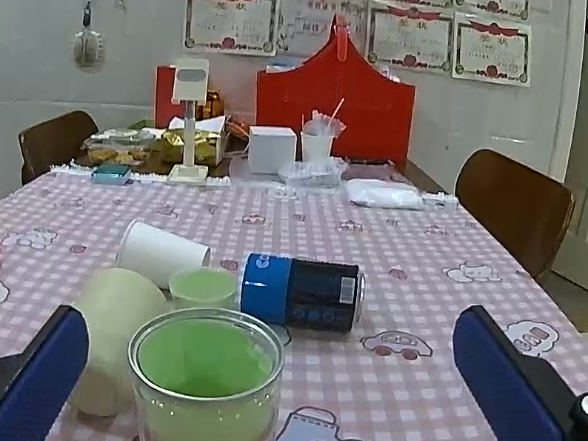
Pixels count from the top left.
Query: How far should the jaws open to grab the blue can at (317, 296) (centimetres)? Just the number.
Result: 6.2
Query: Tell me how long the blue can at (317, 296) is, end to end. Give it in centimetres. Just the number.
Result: 11.1
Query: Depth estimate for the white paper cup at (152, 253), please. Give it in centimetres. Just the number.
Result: 45.8
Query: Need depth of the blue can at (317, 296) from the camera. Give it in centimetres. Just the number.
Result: 40.7
